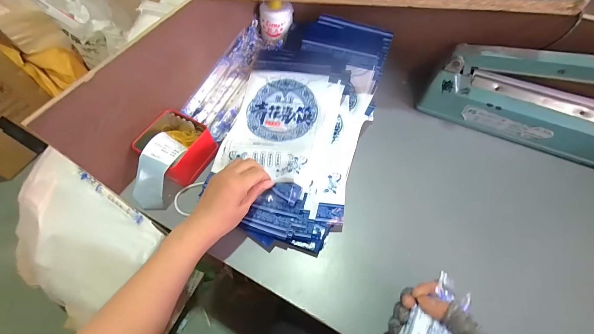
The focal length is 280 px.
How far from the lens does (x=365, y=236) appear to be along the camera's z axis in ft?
2.204

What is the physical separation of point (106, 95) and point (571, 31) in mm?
656

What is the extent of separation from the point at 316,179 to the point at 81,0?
1.240m

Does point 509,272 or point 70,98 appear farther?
point 509,272

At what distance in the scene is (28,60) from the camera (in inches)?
44.09

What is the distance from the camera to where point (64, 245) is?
60.8cm

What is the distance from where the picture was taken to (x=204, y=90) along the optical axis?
54.2 centimetres

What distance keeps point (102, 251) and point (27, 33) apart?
1027mm

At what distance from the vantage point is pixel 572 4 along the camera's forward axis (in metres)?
0.372

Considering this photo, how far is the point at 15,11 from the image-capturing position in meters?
1.007

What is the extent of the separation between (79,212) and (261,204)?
0.477 metres

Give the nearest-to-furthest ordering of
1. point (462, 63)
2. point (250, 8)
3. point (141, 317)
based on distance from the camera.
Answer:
point (141, 317), point (462, 63), point (250, 8)

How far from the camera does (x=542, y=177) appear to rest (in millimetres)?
483

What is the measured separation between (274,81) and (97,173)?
326mm

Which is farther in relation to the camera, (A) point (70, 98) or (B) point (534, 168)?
(B) point (534, 168)

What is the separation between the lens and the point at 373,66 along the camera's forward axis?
0.537 m

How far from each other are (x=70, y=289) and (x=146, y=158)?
408 mm

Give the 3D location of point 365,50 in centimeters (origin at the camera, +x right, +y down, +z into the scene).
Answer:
(13.3, -22.6, 54.6)

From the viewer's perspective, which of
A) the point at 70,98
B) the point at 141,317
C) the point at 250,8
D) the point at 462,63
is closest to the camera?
the point at 141,317

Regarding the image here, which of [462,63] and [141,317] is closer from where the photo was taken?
[141,317]

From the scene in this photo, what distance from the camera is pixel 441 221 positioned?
590 millimetres

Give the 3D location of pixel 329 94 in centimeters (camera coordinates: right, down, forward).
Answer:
(5.8, -13.0, 49.8)

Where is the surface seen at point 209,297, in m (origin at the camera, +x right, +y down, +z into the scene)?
(-0.283, 0.421, 0.906)
